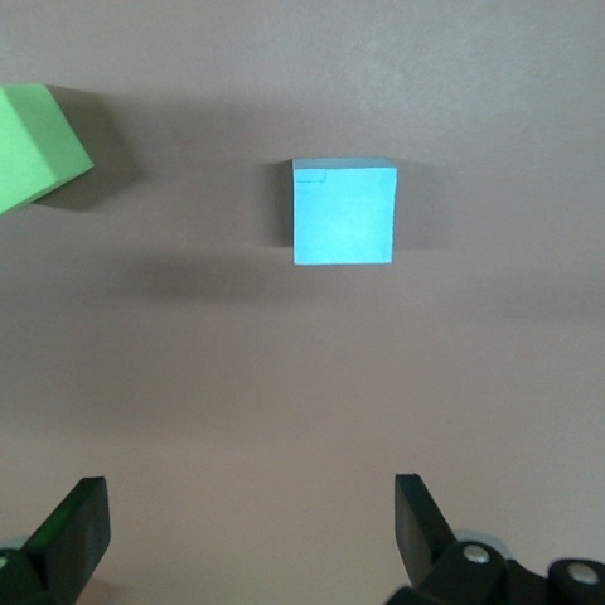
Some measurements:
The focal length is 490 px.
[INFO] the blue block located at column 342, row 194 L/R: right
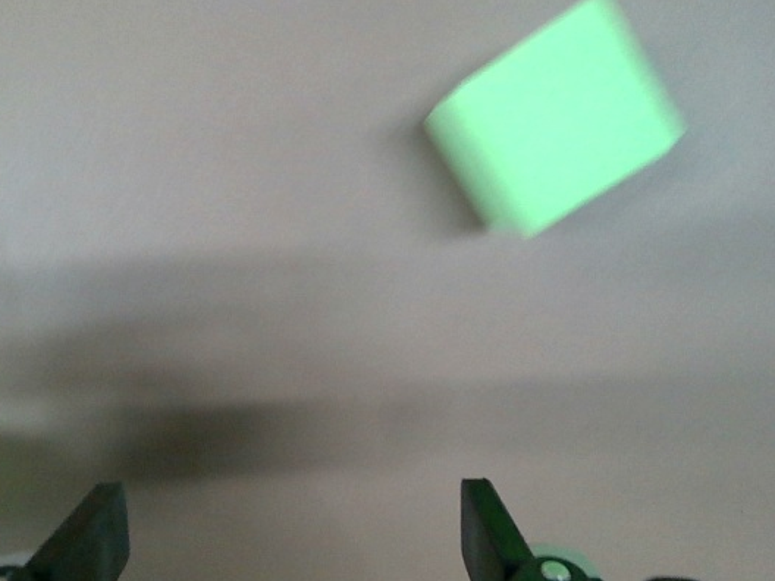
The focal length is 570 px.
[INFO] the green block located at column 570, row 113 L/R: right
